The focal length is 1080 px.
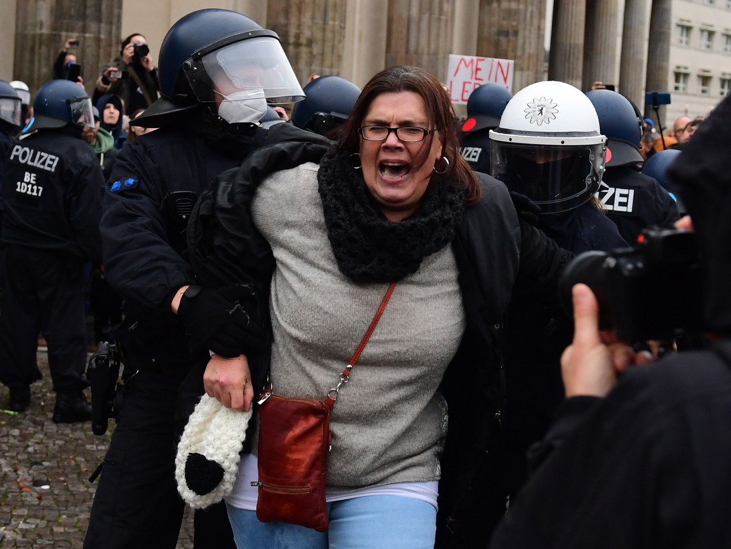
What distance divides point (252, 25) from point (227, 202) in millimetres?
1083

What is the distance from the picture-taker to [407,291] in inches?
99.1

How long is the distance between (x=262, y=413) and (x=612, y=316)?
1.33 meters

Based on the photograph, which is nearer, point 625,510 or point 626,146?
point 625,510

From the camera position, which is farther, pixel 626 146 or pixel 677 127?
pixel 677 127

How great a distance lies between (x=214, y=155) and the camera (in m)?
3.29

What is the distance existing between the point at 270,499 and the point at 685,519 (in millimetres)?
1558

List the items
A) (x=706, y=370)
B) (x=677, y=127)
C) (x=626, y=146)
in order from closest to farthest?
(x=706, y=370), (x=626, y=146), (x=677, y=127)

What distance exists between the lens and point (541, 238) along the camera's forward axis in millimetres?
2808

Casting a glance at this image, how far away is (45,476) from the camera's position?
5522 millimetres

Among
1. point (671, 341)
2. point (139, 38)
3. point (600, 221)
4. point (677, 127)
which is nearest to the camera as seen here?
point (671, 341)

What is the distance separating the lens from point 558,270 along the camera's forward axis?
2822mm

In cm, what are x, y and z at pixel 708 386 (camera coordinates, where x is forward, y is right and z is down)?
(105, 33, 11)

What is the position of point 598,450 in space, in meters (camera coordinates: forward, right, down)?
(1.14, 0.24, 0.18)

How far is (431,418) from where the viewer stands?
104 inches

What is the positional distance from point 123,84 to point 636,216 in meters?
6.88

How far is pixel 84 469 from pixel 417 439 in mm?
3554

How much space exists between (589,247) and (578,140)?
0.37 m

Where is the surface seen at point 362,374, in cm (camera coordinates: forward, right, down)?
(249, -1, 23)

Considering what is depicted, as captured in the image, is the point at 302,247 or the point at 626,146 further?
the point at 626,146

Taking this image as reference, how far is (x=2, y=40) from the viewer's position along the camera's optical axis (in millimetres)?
11346

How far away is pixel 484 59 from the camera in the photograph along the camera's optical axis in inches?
453

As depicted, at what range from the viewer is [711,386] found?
3.44 feet
